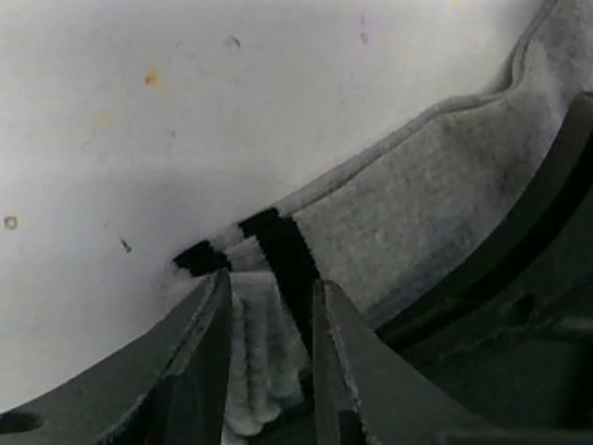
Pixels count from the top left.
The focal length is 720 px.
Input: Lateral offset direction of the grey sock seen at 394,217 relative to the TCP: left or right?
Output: Right.
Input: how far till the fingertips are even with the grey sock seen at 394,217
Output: 41 millimeters.
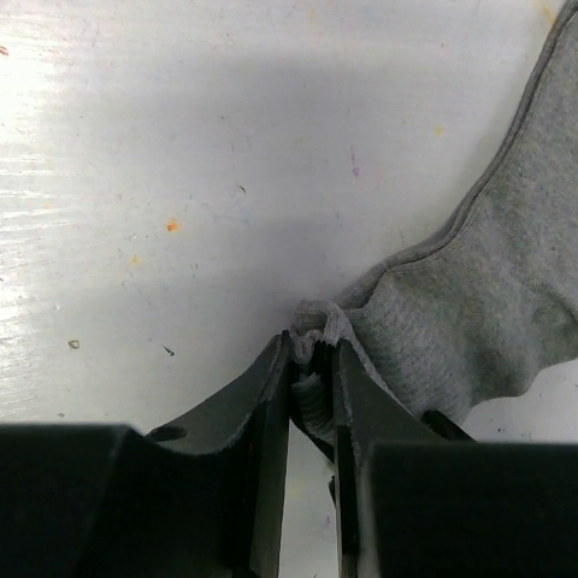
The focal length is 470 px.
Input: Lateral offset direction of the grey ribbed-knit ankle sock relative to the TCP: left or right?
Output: Right.
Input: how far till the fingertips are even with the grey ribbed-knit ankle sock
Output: 23 millimeters.
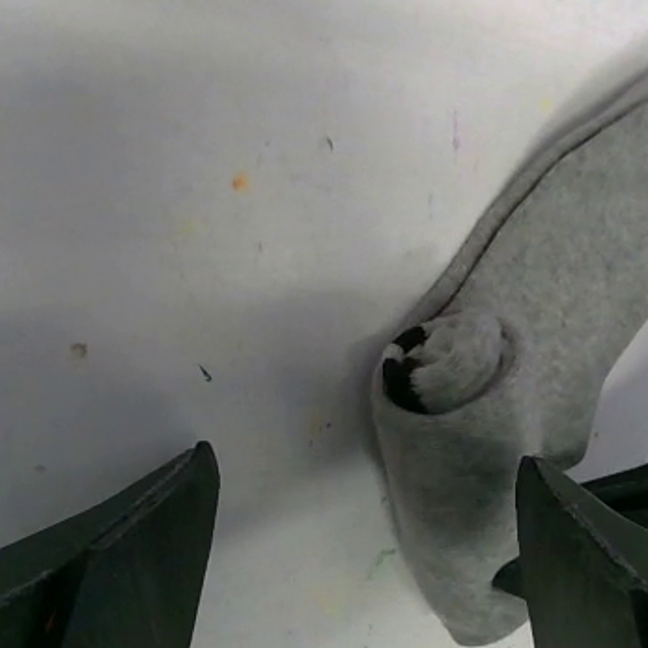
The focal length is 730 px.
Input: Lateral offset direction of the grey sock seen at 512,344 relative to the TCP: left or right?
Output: Right.
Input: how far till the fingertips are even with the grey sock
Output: 34 millimeters.
